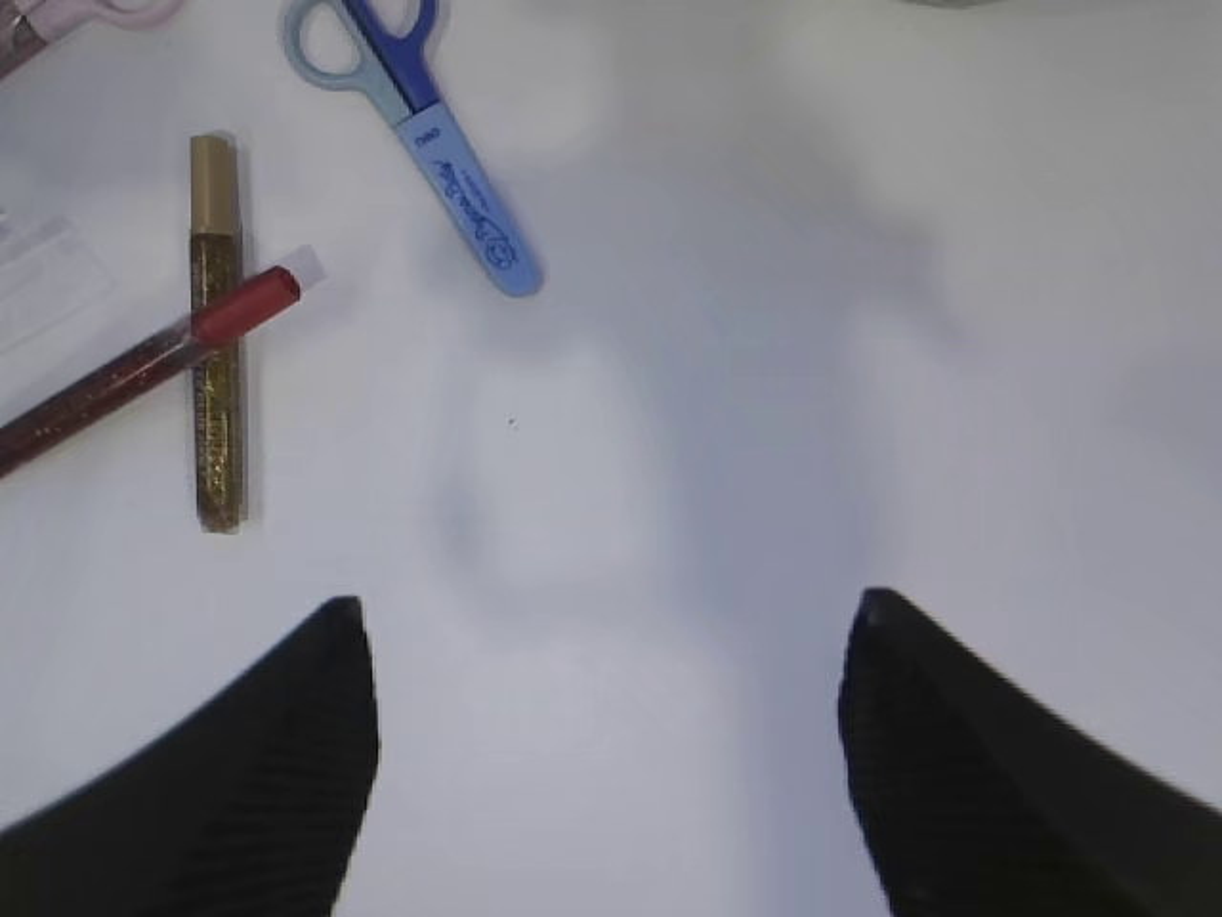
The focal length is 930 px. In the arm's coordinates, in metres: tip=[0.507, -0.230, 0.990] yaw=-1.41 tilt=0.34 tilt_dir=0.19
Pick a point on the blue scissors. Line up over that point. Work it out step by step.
Blue scissors: pixel (392, 75)
Where the gripper would land: (600, 444)
Offset right in the picture ≈ -0.068 m
Offset up in the picture ≈ 0.123 m
Picture right, in the arm's axes = (cos(yaw), sin(yaw)) = (cos(-1.41), sin(-1.41)) = (0.160, -0.987)
Picture up, in the arm's axes = (-sin(yaw), cos(yaw)) = (0.987, 0.160)
Move = offset right × picture right + offset up × picture up = -0.068 × (0.160, -0.987) + 0.123 × (0.987, 0.160) = (0.111, 0.087) m
New position = tip + move = (0.507, -0.230) + (0.111, 0.087) = (0.618, -0.143) m
Distance to move = √(0.111² + 0.087²) = 0.141 m
Lined up before moving (within 0.02 m)? 0.141 ≥ 0.02, so no
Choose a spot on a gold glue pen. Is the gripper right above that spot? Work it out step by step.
Gold glue pen: pixel (218, 386)
Where the gripper would land: (600, 444)
Offset right in the picture ≈ -0.124 m
Offset up in the picture ≈ 0.020 m
Picture right, in the arm's axes = (cos(yaw), sin(yaw)) = (cos(-1.41), sin(-1.41)) = (0.160, -0.987)
Picture up, in the arm's axes = (-sin(yaw), cos(yaw)) = (0.987, 0.160)
Move = offset right × picture right + offset up × picture up = -0.124 × (0.160, -0.987) + 0.020 × (0.987, 0.160) = (0.000, 0.126) m
New position = tip + move = (0.507, -0.230) + (0.000, 0.126) = (0.507, -0.104) m
Distance to move = √(0.000² + 0.126²) = 0.126 m
Lined up (within 0.02 m)? 0.126 ≥ 0.02, so no
